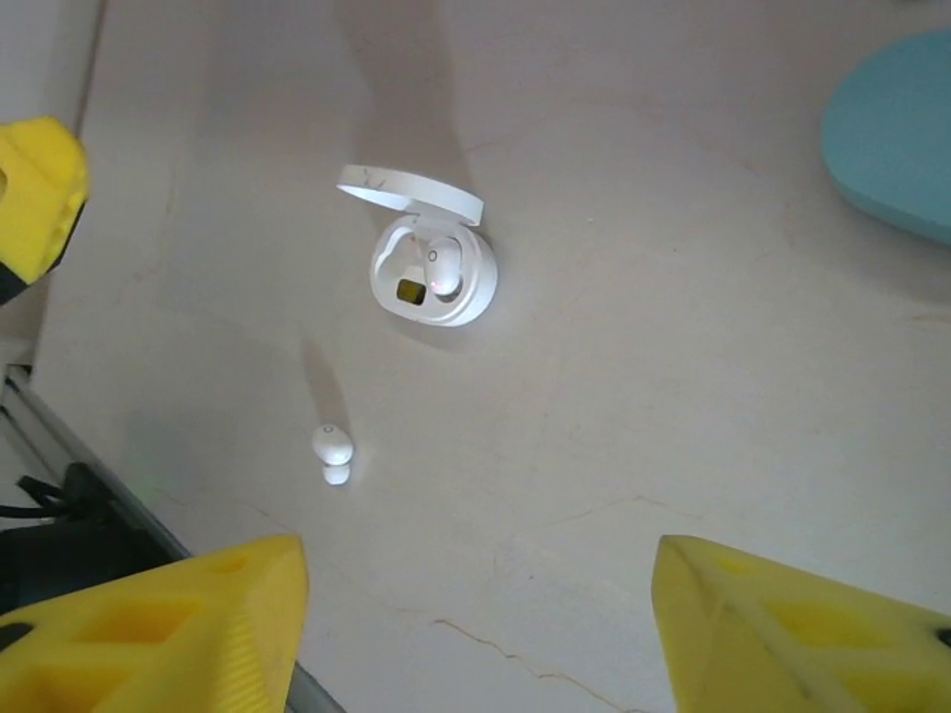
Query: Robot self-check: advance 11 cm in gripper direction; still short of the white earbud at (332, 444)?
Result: Yep
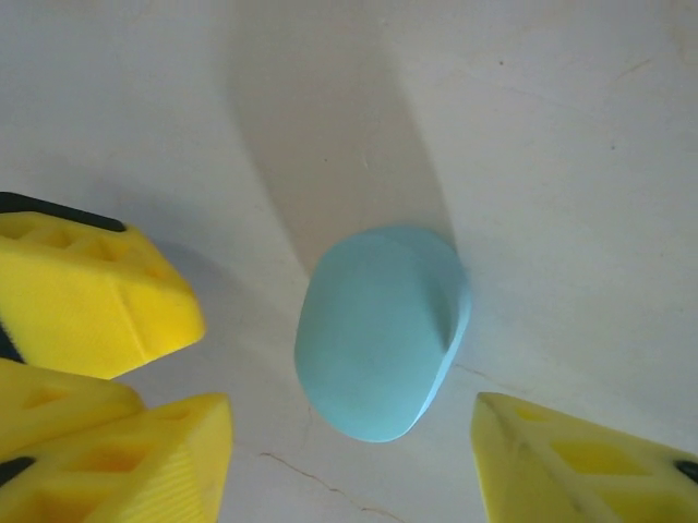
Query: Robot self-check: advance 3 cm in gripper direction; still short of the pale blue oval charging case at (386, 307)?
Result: Nope
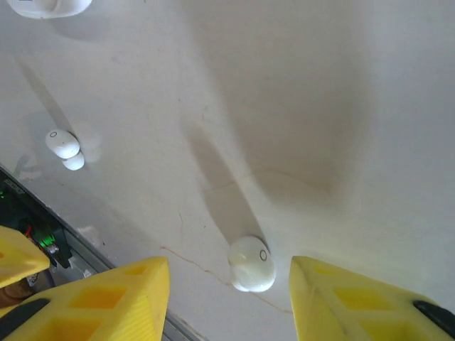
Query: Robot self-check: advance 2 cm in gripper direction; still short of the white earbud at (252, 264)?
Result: Nope
